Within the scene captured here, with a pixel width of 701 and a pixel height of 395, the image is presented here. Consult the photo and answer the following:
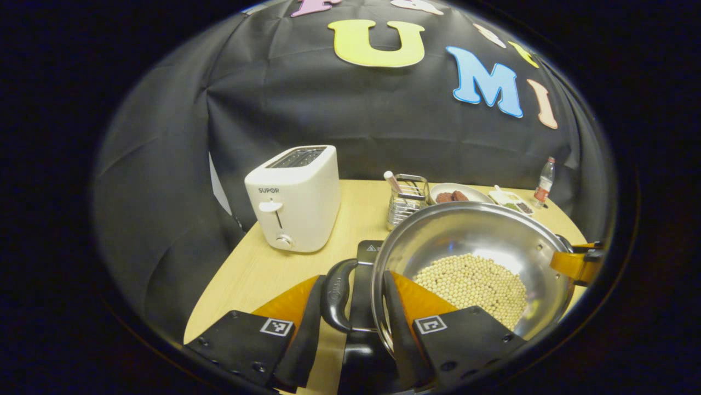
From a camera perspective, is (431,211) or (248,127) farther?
(248,127)

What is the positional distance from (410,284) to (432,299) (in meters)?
0.03

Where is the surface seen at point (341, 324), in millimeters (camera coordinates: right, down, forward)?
(-7, 96, 91)

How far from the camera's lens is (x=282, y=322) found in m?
0.06

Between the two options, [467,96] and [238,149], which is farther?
[238,149]

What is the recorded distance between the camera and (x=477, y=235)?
217mm

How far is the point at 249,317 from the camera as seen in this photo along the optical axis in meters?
0.06

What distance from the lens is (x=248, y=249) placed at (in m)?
0.33

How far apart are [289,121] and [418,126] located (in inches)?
17.26

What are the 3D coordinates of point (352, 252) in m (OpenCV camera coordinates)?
(0.003, 0.123, 0.344)

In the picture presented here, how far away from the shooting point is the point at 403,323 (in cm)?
6.6

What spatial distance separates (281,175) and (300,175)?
3.2 cm

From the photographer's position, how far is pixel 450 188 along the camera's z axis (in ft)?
1.72

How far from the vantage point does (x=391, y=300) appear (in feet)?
0.31

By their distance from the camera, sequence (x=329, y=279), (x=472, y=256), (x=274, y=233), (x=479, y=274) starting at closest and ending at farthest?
(x=329, y=279) < (x=479, y=274) < (x=472, y=256) < (x=274, y=233)

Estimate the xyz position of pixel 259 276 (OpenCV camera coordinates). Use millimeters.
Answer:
(-176, 168, 273)

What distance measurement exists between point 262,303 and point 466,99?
853mm

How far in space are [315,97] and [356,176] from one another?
1.150 feet

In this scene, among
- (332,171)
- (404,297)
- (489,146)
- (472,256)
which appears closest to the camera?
(404,297)

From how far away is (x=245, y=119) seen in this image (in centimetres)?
50.2

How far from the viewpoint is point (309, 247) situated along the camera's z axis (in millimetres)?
323

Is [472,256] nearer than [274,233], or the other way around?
[472,256]

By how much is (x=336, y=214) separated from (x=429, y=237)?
0.27 metres
